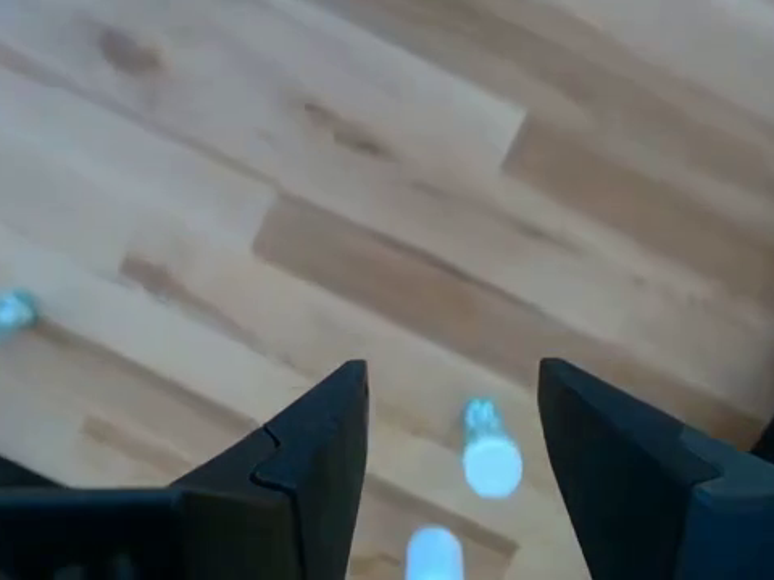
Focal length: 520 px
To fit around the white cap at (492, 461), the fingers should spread 2.6 centimetres.
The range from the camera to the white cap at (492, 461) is 23.7 centimetres.
